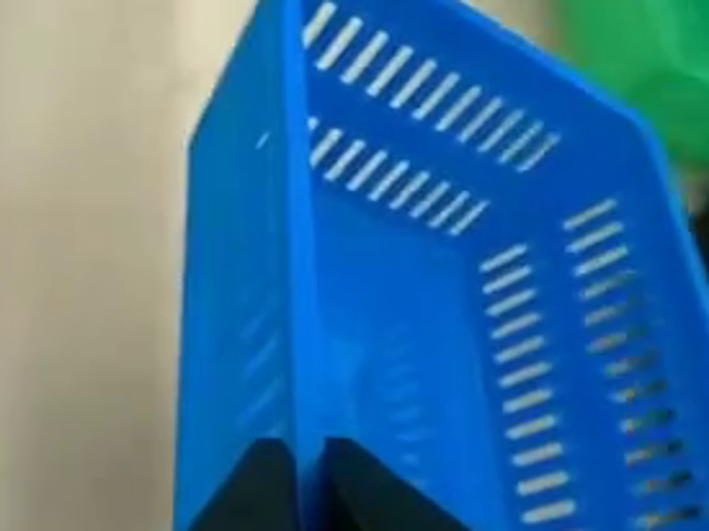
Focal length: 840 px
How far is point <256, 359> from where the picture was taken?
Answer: About 0.119 metres.
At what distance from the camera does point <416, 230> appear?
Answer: About 0.221 metres.
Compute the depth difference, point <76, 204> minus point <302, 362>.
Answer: About 0.149 metres.
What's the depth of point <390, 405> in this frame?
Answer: About 0.185 metres.
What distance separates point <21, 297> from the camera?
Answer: About 0.231 metres.
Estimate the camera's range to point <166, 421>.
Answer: About 0.238 metres.
